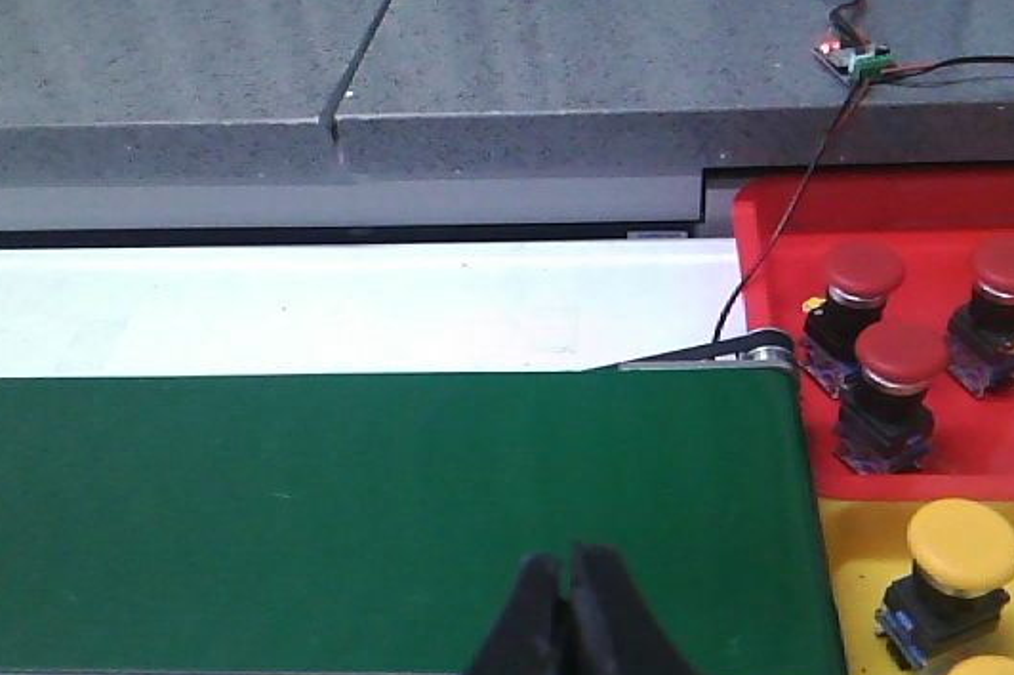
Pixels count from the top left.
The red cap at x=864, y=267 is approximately 4 cm in width.
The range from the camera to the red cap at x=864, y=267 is 44 cm.
